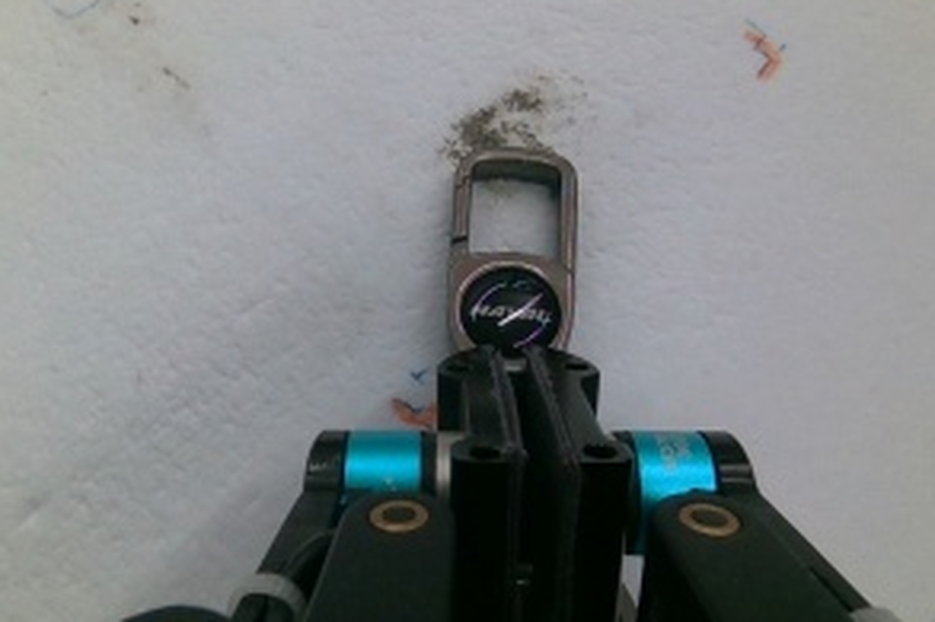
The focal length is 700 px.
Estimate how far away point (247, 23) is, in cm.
13.8
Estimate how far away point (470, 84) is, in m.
0.136
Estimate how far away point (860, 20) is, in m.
0.142
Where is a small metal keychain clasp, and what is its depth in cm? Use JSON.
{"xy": [512, 288], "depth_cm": 10.7}
